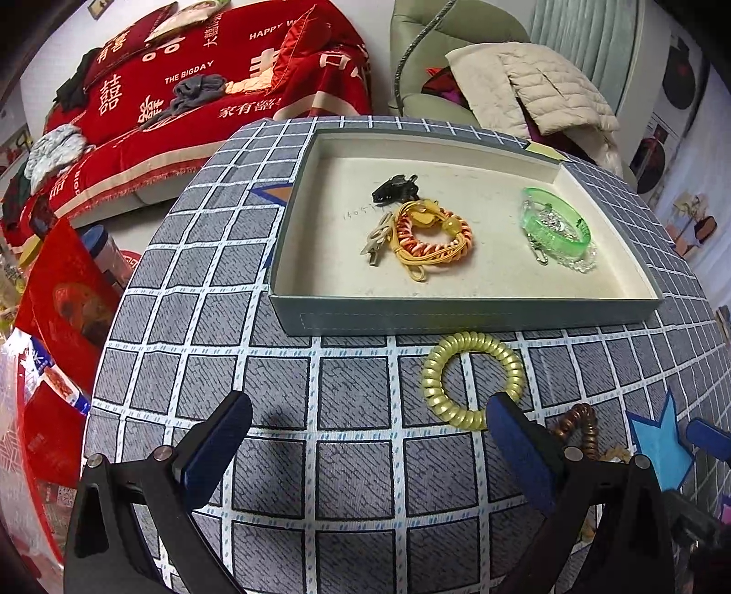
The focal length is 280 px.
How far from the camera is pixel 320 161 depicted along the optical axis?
0.25m

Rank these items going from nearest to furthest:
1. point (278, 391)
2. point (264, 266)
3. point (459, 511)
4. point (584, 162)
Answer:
1. point (459, 511)
2. point (278, 391)
3. point (264, 266)
4. point (584, 162)

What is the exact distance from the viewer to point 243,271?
6.79 inches

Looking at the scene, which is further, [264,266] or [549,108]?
[549,108]

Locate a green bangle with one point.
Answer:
(555, 224)

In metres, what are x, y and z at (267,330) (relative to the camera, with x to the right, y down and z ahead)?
(-0.056, 0.010, 0.149)

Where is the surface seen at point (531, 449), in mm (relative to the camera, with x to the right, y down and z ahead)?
(52, 44, 72)

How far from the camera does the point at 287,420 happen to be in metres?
0.12

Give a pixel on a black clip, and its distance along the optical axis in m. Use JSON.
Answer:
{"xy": [395, 188], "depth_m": 0.202}

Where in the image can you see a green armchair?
(456, 42)

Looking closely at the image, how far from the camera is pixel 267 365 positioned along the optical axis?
137 millimetres

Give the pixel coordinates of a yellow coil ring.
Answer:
[473, 379]

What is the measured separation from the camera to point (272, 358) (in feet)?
0.46

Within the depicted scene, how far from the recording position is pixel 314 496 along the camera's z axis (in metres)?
0.10

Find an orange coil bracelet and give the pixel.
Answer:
[432, 236]

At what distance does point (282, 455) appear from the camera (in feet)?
0.37

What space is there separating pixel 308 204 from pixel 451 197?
0.402 feet

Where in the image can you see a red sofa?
(206, 87)

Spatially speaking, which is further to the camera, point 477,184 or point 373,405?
point 477,184

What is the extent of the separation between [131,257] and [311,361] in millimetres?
618

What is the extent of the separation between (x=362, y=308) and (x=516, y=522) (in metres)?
0.13

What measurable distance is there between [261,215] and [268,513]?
0.666ft

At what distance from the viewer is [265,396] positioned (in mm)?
129
